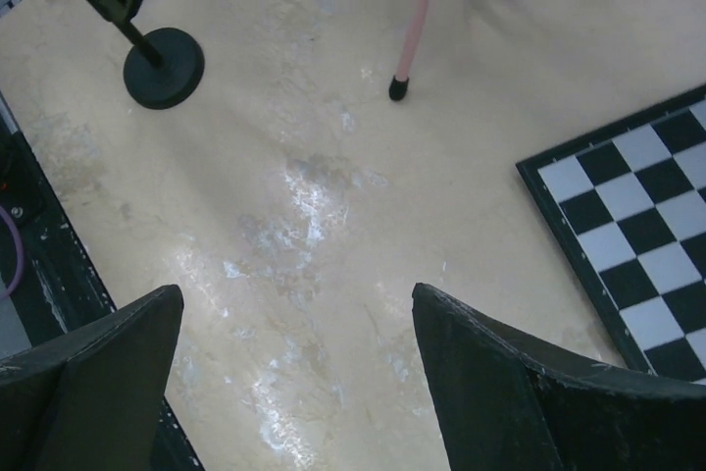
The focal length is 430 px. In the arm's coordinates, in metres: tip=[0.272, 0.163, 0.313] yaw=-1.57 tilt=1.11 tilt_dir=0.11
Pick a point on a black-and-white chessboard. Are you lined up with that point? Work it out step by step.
Black-and-white chessboard: at (618, 182)
Spot straight below the gripper: (357, 350)
Gap right in the picture ≈ 0.248 m
Gap up in the picture ≈ 0.147 m
Picture right, in the arm's axes = (cos(yaw), sin(yaw)) = (cos(-1.57), sin(-1.57)) = (0.001, -1.000)
Picture up, in the arm's axes = (-sin(yaw), cos(yaw)) = (1.000, 0.001)
Move = gap right × picture right + gap up × picture up = 0.248 × (0.001, -1.000) + 0.147 × (1.000, 0.001) = (0.147, -0.248) m
New position = tip + move = (0.272, 0.163) + (0.147, -0.248) = (0.419, -0.085) m
Length of the move = √(0.147² + (-0.248)²) = 0.288 m
Lined up (within 0.02 m)? 0.288 ≥ 0.02, so no
